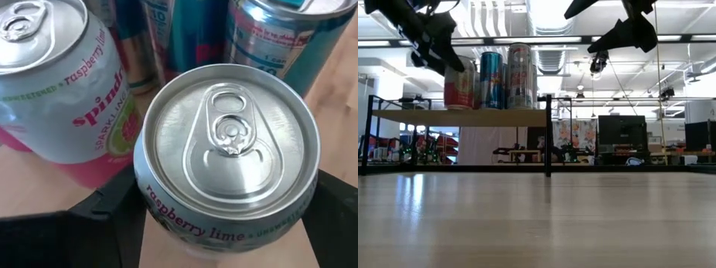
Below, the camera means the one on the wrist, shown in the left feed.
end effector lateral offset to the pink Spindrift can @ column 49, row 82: Left: 0.068 m
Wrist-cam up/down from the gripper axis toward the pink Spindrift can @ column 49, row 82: Up
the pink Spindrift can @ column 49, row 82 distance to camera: 0.092 m
